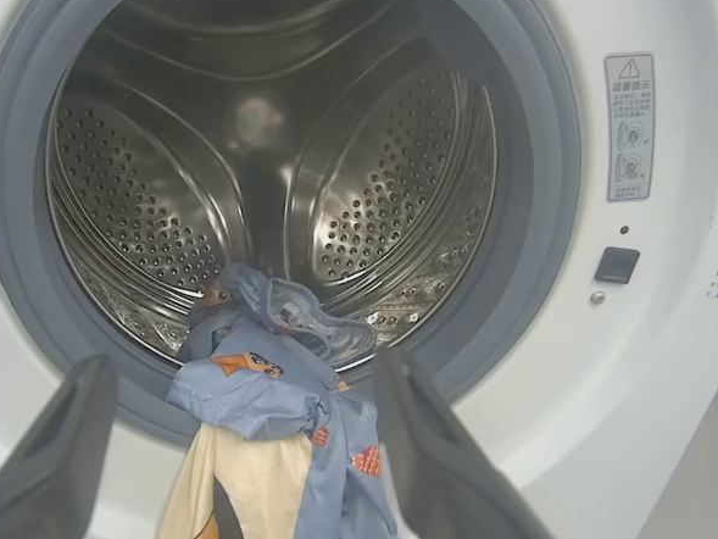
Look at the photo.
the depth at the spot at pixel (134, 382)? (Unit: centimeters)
35.7 cm
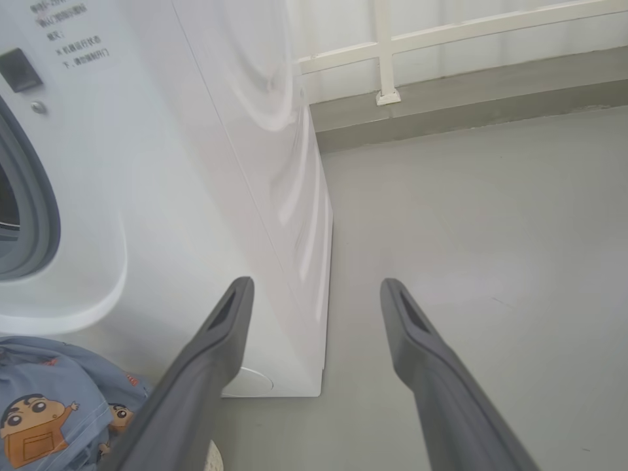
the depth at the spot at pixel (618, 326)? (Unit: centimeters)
43.9 cm
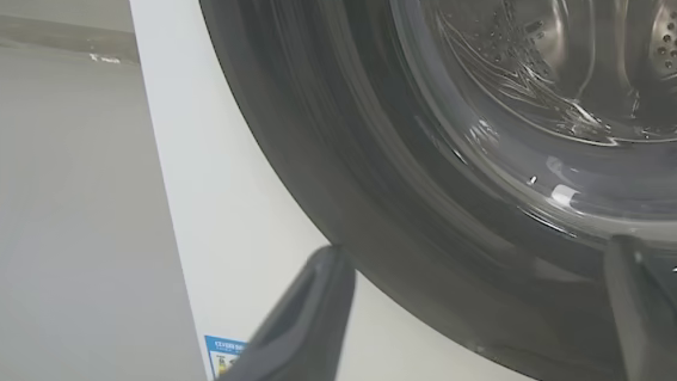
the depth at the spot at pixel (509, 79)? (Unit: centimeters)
36.6 cm
